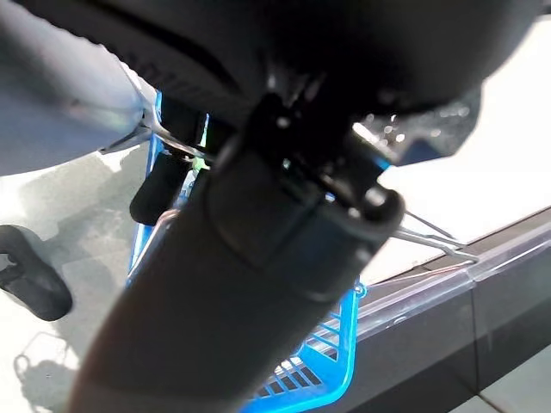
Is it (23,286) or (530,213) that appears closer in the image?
(23,286)

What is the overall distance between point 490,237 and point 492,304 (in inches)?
7.84

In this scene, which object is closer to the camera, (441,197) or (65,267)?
(65,267)

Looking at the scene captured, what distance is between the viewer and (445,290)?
1.723 feet

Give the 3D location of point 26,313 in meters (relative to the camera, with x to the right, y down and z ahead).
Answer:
(-0.426, 0.162, 0.438)

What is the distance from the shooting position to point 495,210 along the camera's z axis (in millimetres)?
677

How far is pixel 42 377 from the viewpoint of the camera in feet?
1.48

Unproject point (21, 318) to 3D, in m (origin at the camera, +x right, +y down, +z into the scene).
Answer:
(-0.435, 0.171, 0.436)

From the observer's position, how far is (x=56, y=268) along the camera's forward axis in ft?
1.45

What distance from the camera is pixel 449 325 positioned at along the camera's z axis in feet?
1.72

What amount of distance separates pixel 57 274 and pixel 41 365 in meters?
0.17

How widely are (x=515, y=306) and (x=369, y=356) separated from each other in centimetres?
38.3

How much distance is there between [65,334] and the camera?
0.46m

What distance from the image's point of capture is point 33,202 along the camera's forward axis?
1.392 ft

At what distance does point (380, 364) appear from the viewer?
1.598 feet

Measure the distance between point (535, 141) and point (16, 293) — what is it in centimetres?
120.6

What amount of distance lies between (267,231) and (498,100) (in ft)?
2.83

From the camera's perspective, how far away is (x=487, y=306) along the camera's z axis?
1.799ft

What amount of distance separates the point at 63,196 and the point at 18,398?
1.218 ft

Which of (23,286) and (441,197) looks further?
(441,197)

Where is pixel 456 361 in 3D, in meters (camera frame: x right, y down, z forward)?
(0.382, 0.303, 0.544)
